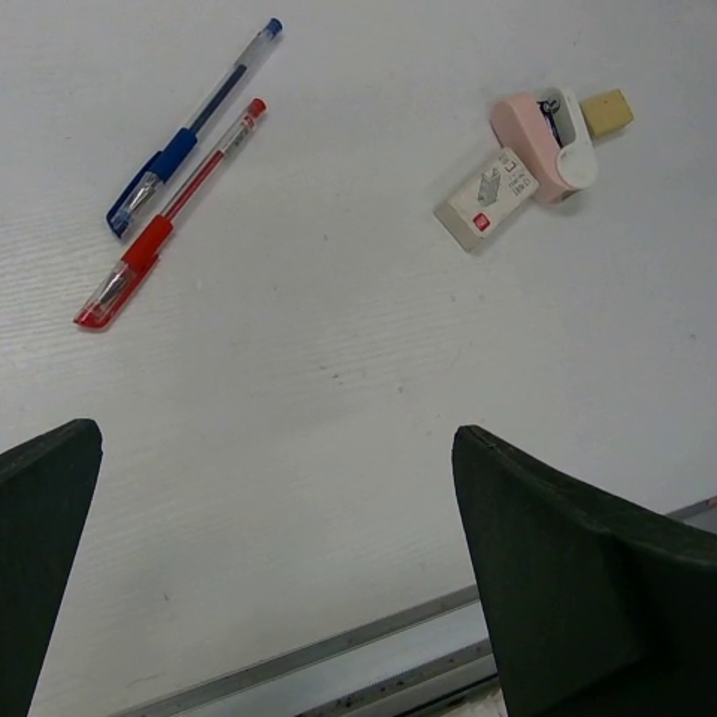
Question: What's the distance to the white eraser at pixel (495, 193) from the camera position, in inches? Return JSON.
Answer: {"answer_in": 12.3}

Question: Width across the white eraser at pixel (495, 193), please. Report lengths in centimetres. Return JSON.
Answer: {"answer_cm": 2.9}

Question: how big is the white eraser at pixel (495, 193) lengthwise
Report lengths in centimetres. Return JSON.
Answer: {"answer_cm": 5.6}

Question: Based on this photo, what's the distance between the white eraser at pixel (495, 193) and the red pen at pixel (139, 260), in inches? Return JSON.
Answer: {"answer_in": 7.5}

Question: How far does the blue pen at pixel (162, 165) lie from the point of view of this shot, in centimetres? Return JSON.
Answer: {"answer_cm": 28.3}

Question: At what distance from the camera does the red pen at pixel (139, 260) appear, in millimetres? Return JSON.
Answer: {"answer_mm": 276}

